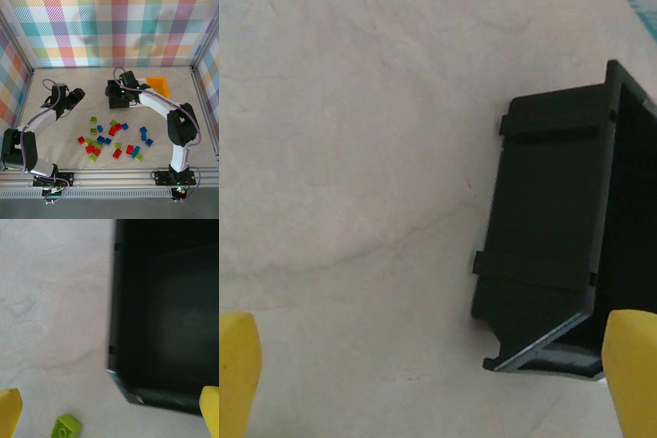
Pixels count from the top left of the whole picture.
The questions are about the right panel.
(1) how far in front of the tool tip is the black container seen at column 573, row 213, along the approach
(A) 0.153m
(B) 0.075m
Solution: (A) 0.153m
(2) Where does the black container seen at column 573, row 213 sit laterally compared with the fingertips?
(A) right 0.078m
(B) left 0.078m
Solution: (A) right 0.078m
